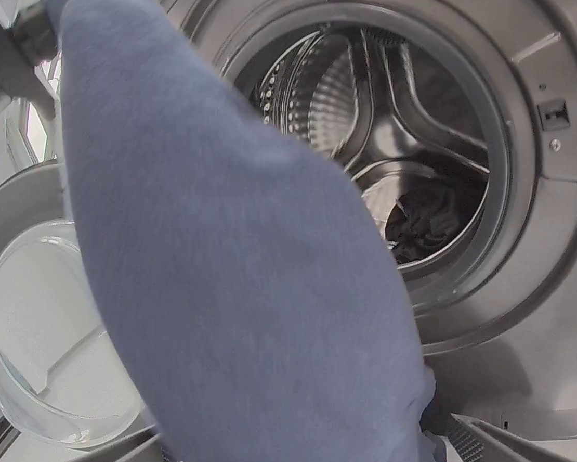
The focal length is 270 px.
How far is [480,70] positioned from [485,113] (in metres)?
0.031

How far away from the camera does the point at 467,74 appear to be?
0.511ft

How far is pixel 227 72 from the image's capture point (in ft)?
0.841

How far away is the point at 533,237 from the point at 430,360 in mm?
192

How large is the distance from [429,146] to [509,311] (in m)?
0.324

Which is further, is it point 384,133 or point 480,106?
point 384,133

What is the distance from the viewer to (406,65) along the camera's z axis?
404 millimetres

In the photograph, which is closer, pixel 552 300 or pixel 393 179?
pixel 552 300

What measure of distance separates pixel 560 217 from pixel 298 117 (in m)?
0.516

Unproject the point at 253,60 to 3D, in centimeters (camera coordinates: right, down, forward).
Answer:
(-3.5, -16.5, 24.3)

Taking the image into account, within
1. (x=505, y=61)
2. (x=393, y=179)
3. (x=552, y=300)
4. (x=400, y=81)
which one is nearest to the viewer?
(x=505, y=61)

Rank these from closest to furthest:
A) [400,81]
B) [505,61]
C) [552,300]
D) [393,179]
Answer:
1. [505,61]
2. [552,300]
3. [400,81]
4. [393,179]

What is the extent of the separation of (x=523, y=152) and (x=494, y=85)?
53mm

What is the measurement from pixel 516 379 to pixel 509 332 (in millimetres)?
83

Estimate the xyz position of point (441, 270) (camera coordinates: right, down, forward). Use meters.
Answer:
(0.154, 0.036, 0.244)

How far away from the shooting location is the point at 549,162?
0.144 metres

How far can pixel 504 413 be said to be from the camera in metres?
0.241

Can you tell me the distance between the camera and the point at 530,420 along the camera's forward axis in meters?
0.219

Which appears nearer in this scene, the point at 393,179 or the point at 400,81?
the point at 400,81

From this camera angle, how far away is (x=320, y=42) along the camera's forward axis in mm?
482

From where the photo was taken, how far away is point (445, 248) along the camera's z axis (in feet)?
0.949

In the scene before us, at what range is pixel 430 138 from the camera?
424mm

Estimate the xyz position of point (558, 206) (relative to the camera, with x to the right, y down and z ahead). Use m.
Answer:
(0.205, -0.029, 0.149)
